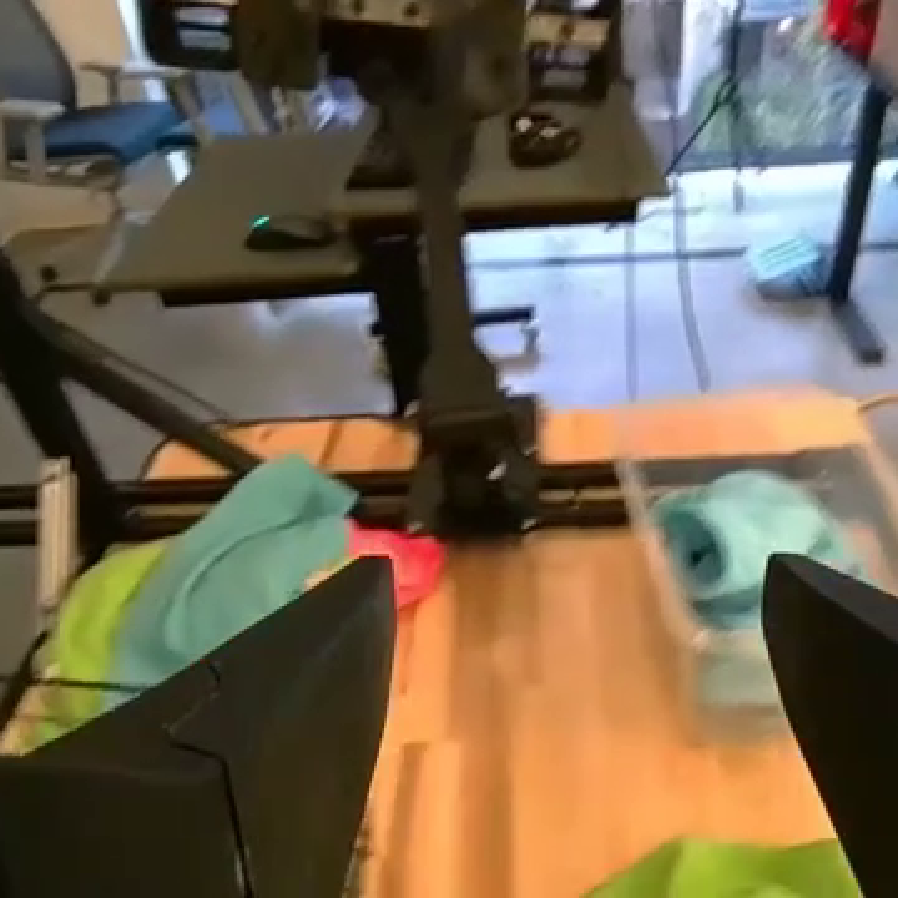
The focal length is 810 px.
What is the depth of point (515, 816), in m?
0.554
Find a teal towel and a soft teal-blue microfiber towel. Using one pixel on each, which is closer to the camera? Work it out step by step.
Teal towel: pixel (235, 569), depth ≈ 64.9 cm
Soft teal-blue microfiber towel: pixel (729, 522), depth ≈ 53.4 cm
Comparison: 53.4 < 64.9
Closer to the camera: soft teal-blue microfiber towel
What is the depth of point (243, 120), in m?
2.804
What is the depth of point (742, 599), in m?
0.522
